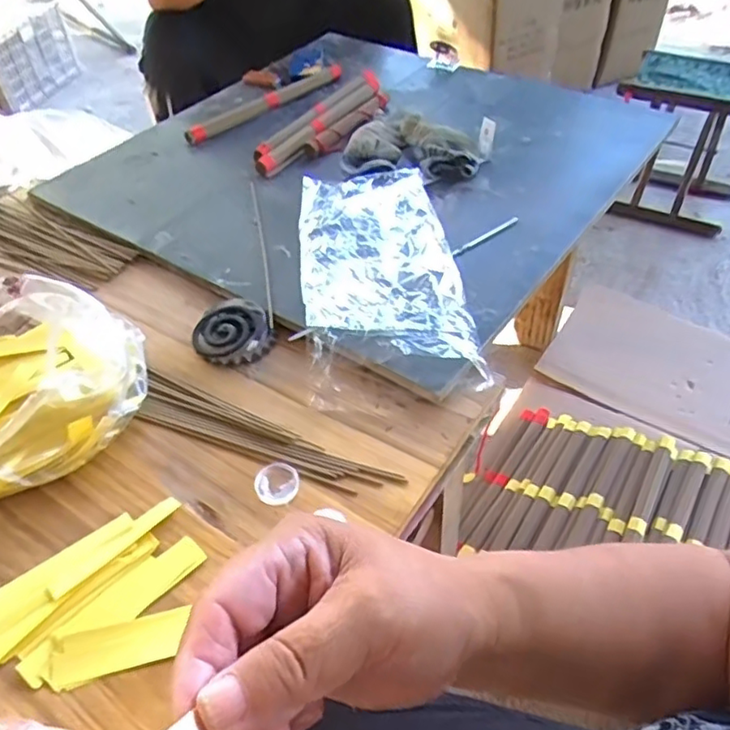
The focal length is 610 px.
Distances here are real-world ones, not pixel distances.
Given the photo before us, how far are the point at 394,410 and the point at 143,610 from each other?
26.9cm

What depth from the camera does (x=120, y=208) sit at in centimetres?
84.7

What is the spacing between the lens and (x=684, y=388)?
1108 millimetres

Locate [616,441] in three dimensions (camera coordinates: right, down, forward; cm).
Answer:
(38.0, 11.6, 92.8)

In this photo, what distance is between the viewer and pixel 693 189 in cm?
151.0

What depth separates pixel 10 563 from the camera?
491mm

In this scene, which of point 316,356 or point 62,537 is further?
point 316,356

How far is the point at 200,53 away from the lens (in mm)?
1266

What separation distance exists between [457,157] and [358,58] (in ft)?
1.67

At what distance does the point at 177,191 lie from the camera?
0.86 m

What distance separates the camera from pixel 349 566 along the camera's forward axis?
0.20 meters

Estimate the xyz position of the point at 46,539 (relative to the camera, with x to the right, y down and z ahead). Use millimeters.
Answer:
(-262, 144, 504)

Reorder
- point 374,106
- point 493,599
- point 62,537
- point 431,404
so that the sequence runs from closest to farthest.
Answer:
1. point 493,599
2. point 62,537
3. point 431,404
4. point 374,106

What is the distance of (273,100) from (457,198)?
40.9 cm

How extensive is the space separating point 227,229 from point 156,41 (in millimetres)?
692

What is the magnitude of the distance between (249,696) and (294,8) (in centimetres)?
136.8

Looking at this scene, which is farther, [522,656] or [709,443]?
[709,443]

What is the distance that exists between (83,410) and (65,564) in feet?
0.41

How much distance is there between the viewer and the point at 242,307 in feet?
2.12

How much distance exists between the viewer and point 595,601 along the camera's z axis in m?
0.26

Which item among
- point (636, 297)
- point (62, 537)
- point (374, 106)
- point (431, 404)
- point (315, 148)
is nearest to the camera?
point (62, 537)

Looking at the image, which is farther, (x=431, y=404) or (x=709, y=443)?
(x=709, y=443)

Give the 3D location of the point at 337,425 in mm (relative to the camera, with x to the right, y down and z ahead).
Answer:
(-26, 56, 573)
